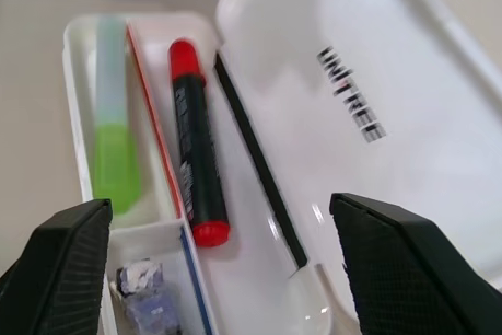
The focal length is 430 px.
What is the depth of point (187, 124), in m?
0.218
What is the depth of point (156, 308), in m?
0.168
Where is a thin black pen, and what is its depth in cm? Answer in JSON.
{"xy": [260, 175], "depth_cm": 21.7}
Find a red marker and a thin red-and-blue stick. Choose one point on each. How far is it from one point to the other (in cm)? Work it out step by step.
Red marker: pixel (200, 143), depth ≈ 21.1 cm
Thin red-and-blue stick: pixel (158, 130), depth ≈ 21.4 cm
Offset in the image plane ≈ 2.2 cm
Depth offset = 21.4 - 21.1 = 0.3 cm
Distance = sqrt(offset in the image plane^2 + depth offset^2) = sqrt(2.2^2 + 0.3^2) = 2.2 cm
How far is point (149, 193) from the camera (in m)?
0.210
